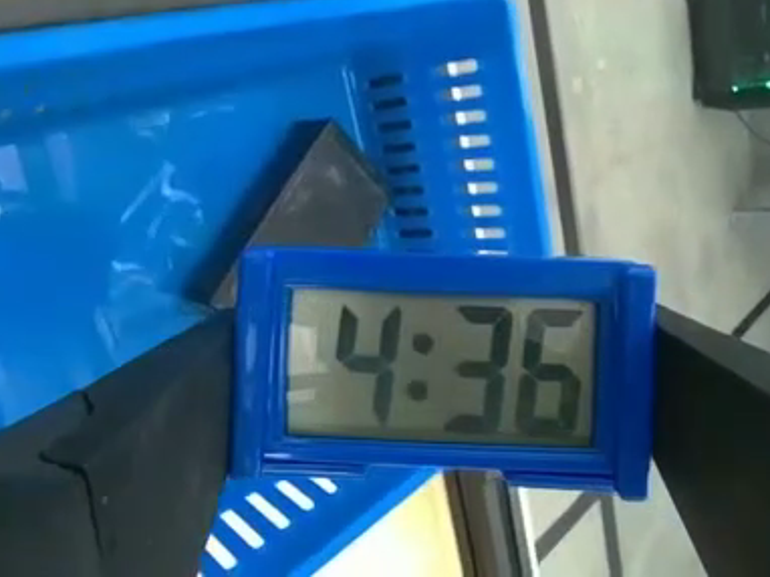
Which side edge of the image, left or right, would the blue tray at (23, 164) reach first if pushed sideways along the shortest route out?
left

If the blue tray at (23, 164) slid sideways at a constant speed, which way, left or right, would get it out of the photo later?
right

